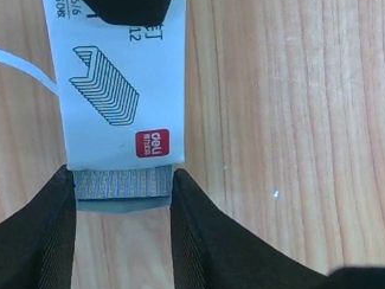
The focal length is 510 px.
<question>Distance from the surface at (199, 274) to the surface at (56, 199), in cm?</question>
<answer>4.4 cm</answer>
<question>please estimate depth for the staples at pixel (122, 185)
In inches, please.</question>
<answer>5.4 in</answer>
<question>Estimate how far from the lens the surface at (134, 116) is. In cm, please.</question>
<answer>12.3 cm</answer>
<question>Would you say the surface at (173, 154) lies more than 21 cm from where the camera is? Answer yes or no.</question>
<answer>No</answer>
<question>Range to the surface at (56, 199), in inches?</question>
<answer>4.3 in</answer>
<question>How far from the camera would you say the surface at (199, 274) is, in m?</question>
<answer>0.079 m</answer>
